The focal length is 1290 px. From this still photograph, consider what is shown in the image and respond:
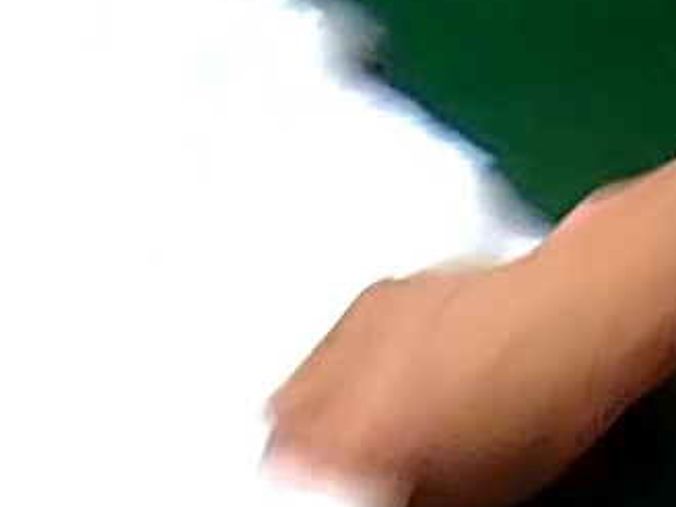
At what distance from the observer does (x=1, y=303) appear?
1.565ft

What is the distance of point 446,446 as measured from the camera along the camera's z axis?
363 mm

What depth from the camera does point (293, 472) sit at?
36.5cm

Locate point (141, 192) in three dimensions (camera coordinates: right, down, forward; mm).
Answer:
(-76, -23, 506)

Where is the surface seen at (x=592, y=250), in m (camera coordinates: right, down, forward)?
(0.073, -0.001, 0.370)

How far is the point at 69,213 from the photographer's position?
0.506 m

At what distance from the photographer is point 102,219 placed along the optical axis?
1.645ft

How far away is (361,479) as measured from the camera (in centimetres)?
36.3

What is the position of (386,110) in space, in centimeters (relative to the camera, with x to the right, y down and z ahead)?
(1.9, -5.3, 49.2)

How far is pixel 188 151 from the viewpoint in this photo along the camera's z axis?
0.507m

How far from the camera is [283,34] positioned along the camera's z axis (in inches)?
20.23

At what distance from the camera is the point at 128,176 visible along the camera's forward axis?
1.678 ft
